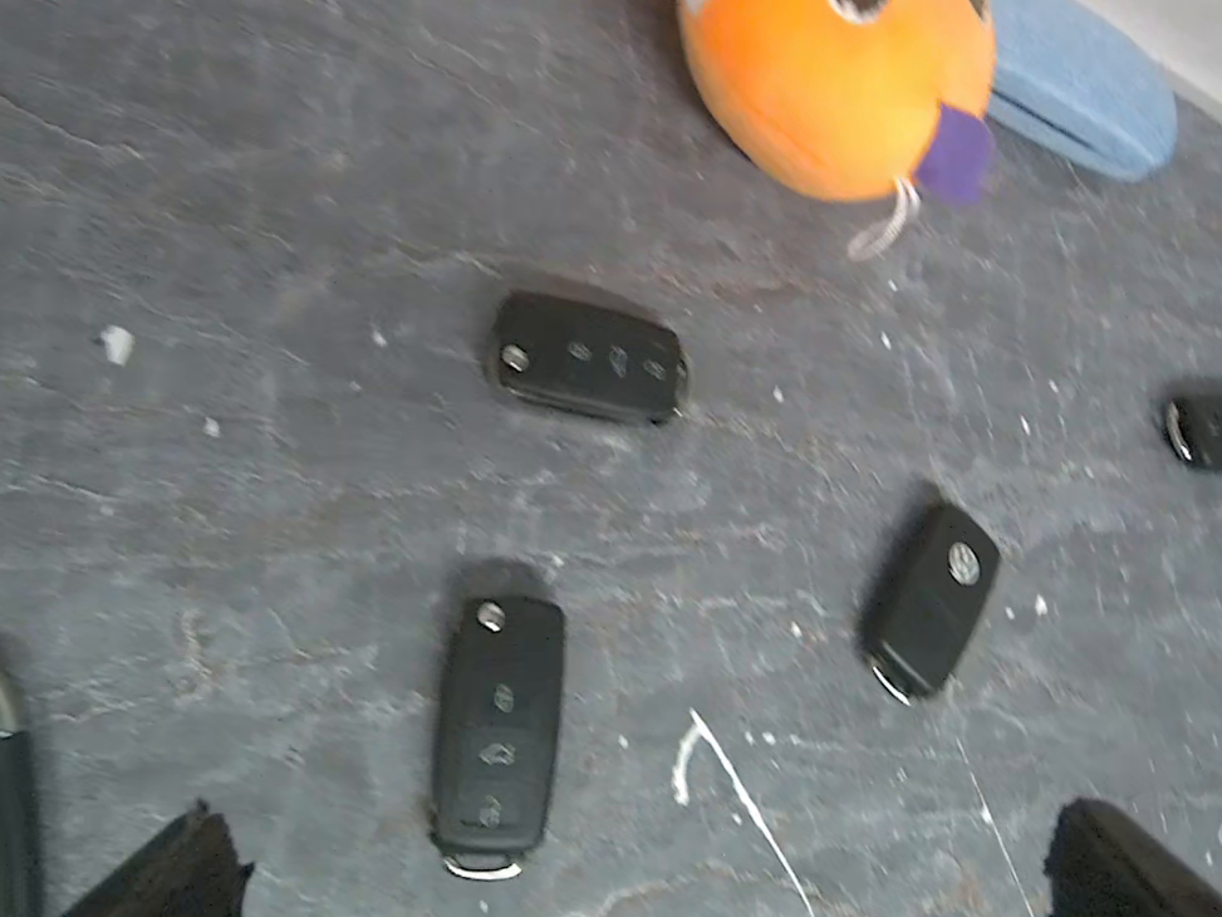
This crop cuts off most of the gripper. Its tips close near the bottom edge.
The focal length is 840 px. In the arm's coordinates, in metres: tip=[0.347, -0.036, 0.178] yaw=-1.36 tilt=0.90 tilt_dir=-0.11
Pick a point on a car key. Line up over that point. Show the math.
Car key: at (499, 700)
Going straight down, the gripper lands at: (435, 793)
Gap right in the picture ≈ 0.015 m
Gap up in the picture ≈ 0.022 m
Picture right, in the arm's axes = (cos(yaw), sin(yaw)) = (cos(-1.36), sin(-1.36)) = (0.209, -0.978)
Picture up, in the arm's axes = (-sin(yaw), cos(yaw)) = (0.978, 0.209)
Move = gap right * picture right + gap up * picture up = 0.015 * (0.209, -0.978) + 0.022 * (0.978, 0.209) = (0.025, -0.010) m
New position = tip + move = (0.347, -0.036) + (0.025, -0.010) = (0.372, -0.046) m
Length of the move = sqrt(0.025^2 + (-0.010)^2) = 0.027 m
Lined up before moving (within 0.02 m)? 0.027 >= 0.02, so no
